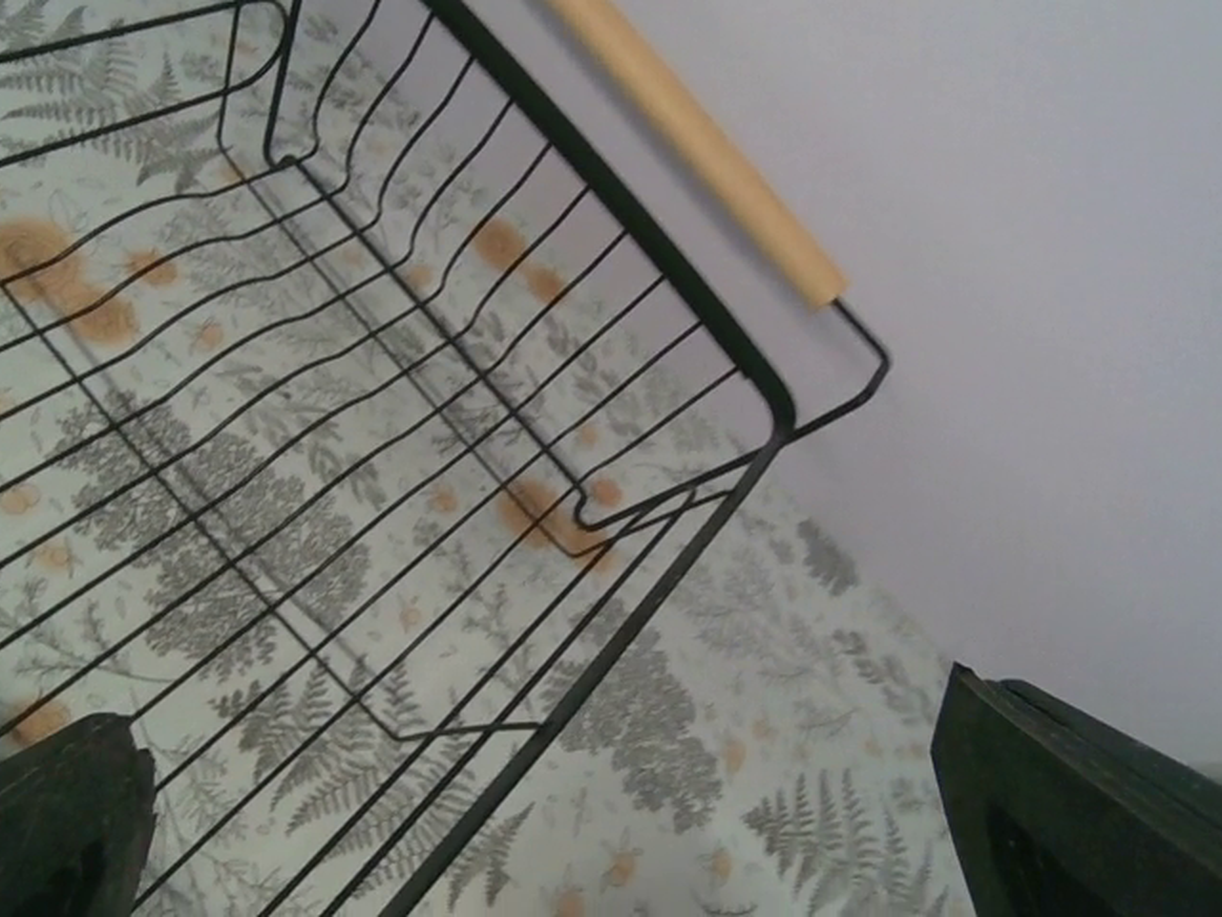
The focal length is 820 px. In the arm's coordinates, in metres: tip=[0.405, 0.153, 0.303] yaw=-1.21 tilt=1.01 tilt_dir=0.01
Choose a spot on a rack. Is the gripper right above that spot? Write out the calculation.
Rack: pixel (287, 383)
Going straight down, the gripper lands at: (204, 848)
Gap right in the image: about 0.002 m
Gap up in the image: about 0.218 m
Image right, in the arm's axes = (cos(yaw), sin(yaw)) = (cos(-1.21), sin(-1.21)) = (0.353, -0.936)
Image up, in the arm's axes = (-sin(yaw), cos(yaw)) = (0.936, 0.353)
Move = gap right * image right + gap up * image up = 0.002 * (0.353, -0.936) + 0.218 * (0.936, 0.353) = (0.205, 0.075) m
New position = tip + move = (0.405, 0.153) + (0.205, 0.075) = (0.610, 0.228) m
Length of the move = sqrt(0.205^2 + 0.075^2) = 0.218 m
Lined up (within 0.02 m)? 0.218 >= 0.02, so no
